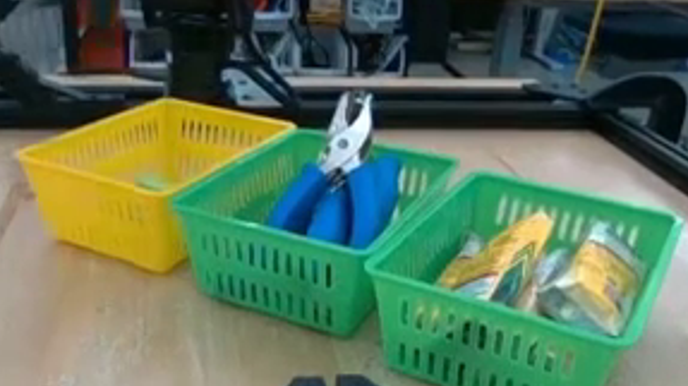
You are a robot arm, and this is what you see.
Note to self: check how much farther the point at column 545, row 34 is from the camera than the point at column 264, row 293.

115.3 in.

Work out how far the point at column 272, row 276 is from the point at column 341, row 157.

3.5 in.

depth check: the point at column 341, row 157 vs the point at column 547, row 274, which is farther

The point at column 341, row 157.

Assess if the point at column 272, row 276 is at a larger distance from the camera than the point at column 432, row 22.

No.

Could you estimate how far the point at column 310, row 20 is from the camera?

88.4 in.

